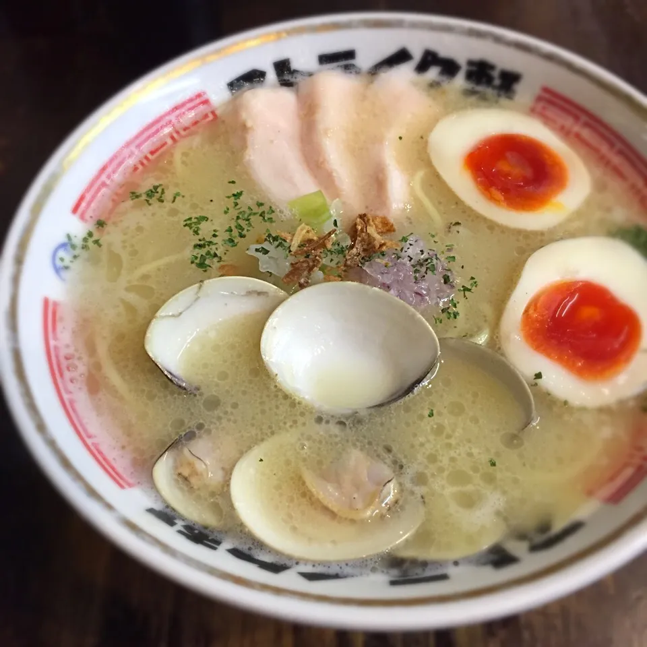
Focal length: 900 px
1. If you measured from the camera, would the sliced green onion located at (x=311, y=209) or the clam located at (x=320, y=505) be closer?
the clam
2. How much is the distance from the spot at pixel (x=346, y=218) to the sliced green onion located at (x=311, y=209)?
about 13 mm
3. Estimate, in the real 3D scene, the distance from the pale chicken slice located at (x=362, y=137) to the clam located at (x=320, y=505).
about 139 mm
